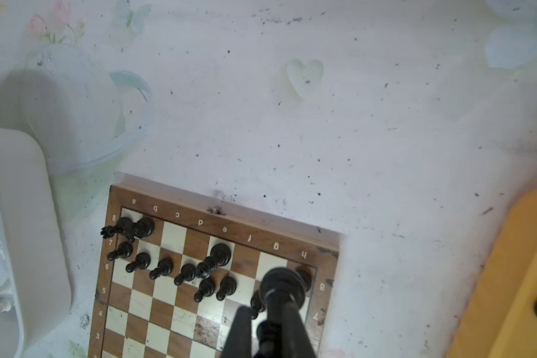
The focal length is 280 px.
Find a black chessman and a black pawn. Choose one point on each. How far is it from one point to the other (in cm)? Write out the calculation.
Black chessman: pixel (217, 259), depth ~ 25.2 cm
Black pawn: pixel (164, 268), depth ~ 27.4 cm
Difference in the image plane ~ 5.7 cm
Depth difference = 27.4 - 25.2 = 2.2 cm
Distance = sqrt(difference in the image plane**2 + depth difference**2) = sqrt(5.7**2 + 2.2**2) = 6.1 cm
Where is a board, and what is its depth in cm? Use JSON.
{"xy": [159, 334], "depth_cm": 28.7}
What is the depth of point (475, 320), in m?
0.204
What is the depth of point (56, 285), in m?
0.311
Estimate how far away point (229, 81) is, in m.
0.273
